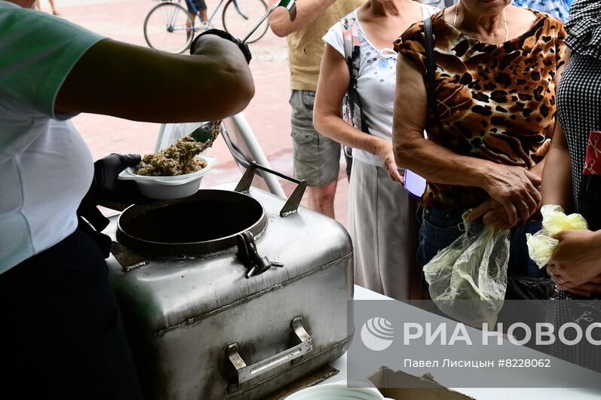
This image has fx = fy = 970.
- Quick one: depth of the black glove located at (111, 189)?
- 5.5 feet
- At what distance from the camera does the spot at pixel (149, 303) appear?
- 4.6 feet
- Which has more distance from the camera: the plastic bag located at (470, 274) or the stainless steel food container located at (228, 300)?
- The plastic bag
